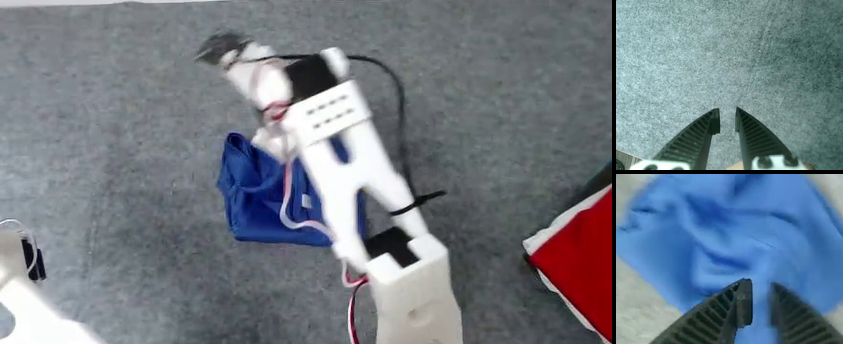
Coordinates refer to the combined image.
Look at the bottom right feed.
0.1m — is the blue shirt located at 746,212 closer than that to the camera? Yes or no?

No

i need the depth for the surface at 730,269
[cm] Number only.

20.6

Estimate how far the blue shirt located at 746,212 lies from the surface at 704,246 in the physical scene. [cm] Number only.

3.6

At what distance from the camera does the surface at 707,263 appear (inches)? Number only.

8.3

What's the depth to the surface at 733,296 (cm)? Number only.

12.1

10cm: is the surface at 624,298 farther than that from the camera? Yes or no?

Yes

